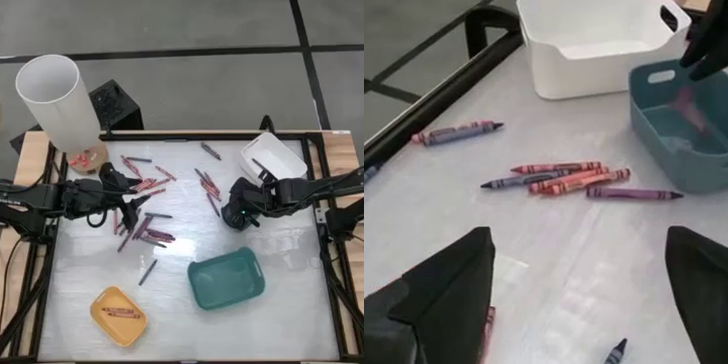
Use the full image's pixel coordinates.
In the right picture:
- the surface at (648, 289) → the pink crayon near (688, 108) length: 0.25m.
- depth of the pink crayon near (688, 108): 0.47m.
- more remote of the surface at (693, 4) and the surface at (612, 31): The surface at (693, 4).
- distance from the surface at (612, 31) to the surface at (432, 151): 0.31m.
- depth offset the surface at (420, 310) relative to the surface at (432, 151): -0.38m.
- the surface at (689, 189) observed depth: 0.39m.
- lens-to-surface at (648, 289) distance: 0.32m.
